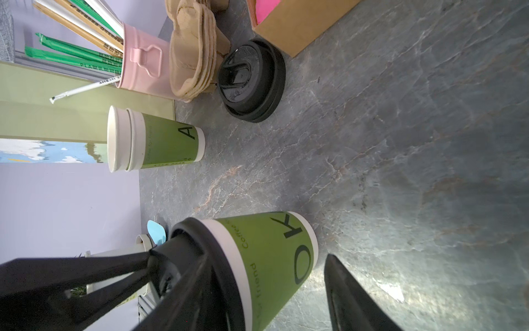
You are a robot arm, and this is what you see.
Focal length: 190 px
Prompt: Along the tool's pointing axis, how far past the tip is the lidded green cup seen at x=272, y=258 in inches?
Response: 0.9

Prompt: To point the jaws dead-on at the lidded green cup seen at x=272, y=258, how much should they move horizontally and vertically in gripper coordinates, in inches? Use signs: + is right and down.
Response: [0.2, 1.0]

